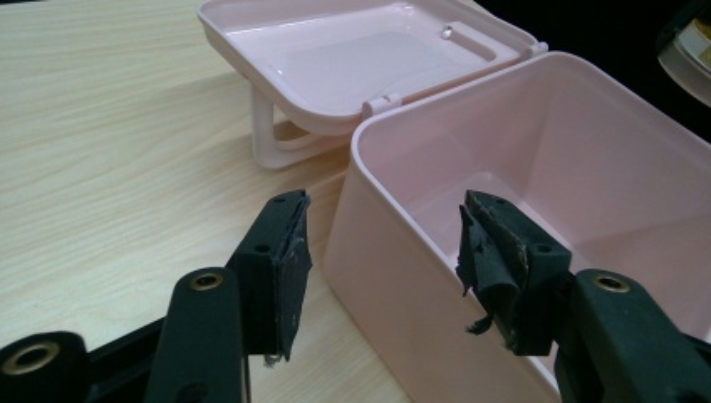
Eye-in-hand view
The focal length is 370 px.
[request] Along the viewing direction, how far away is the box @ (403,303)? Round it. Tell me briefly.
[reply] 7 inches or so.
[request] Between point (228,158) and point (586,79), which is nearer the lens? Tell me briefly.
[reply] Going with point (586,79).
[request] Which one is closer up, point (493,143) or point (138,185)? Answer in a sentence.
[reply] Point (138,185) sits closer.
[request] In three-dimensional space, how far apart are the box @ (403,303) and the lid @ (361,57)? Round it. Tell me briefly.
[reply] About 7 inches, straight-line.
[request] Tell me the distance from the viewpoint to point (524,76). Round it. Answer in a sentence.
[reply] It's 10 inches away.
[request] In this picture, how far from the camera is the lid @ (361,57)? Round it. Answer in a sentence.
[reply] I'd estimate 11 inches.
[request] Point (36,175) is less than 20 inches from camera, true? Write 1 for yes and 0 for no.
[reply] 1
